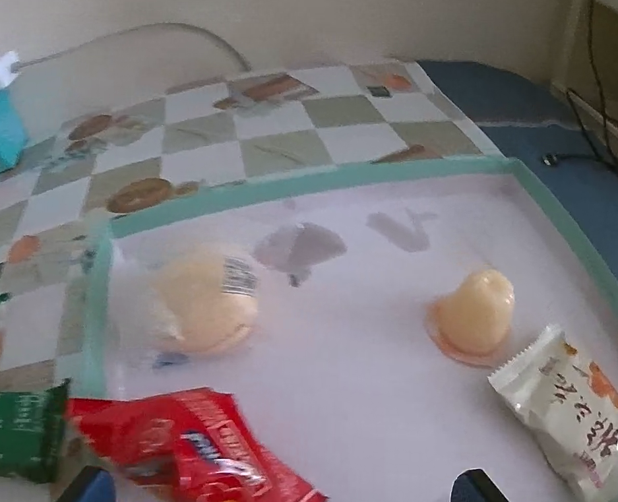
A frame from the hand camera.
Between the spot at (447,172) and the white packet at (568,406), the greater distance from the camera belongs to the spot at (447,172).
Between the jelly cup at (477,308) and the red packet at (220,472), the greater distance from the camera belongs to the jelly cup.
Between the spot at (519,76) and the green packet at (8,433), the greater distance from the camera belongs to the spot at (519,76).
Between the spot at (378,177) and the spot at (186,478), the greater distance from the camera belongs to the spot at (378,177).
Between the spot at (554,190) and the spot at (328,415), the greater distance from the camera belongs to the spot at (554,190).
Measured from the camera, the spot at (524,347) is 196 millimeters away.
